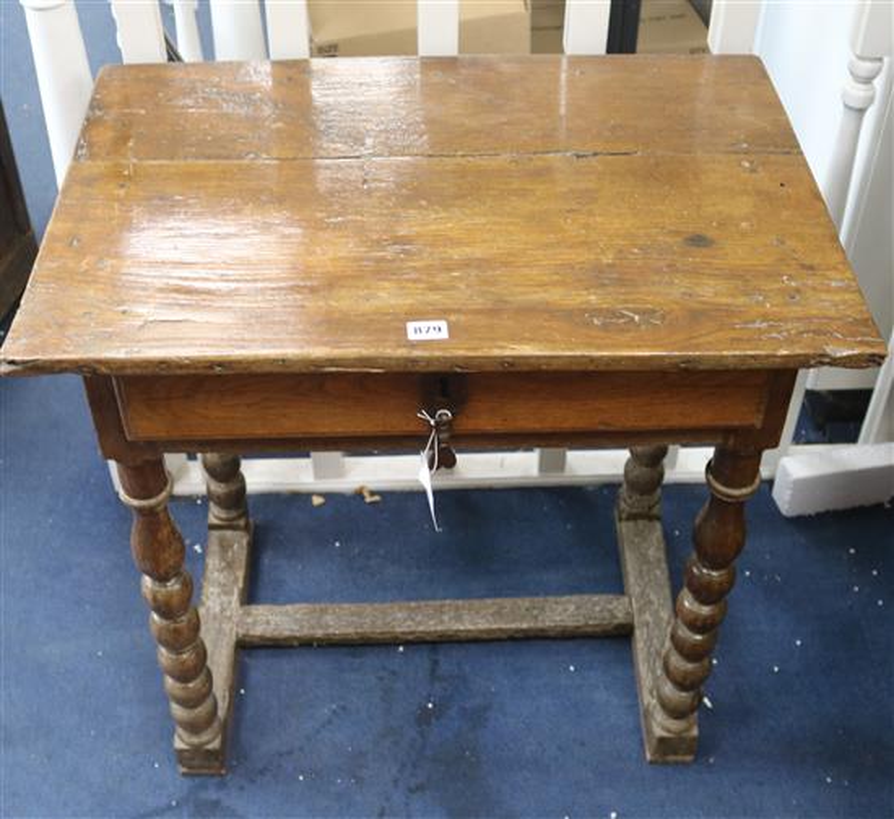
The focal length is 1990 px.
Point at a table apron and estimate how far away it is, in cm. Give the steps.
Pixel: (412, 395)
Edges: (119, 410), (768, 400)
Size in pixels = sqrt((768 - 119)^2 + (410 - 400)^2) = 649 px
Physical size: about 63.3 cm
Distance = focal length * physical size / size in pixels = 1990 * 63.3 / 649 = 194.1 cm
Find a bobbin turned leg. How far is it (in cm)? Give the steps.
Pixel: (174, 618)
Edges: (138, 465), (207, 771)
Size in pixels = sqrt((207 - 138)^2 + (771 - 465)^2) = 314 px
Physical size: about 34.4 cm
Distance = focal length * physical size / size in pixels = 1990 * 34.4 / 314 = 218.0 cm
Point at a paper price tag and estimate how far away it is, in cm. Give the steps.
Pixel: (428, 486)
Edges: (423, 452), (436, 530)
Size in pixels = sqrt((436 - 423)^2 + (530 - 452)^2) = 79 px
Physical size: about 7.9 cm
Distance = focal length * physical size / size in pixels = 1990 * 7.9 / 79 = 199.0 cm
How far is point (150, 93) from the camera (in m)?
2.18
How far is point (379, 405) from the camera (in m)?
1.94
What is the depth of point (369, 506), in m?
2.70
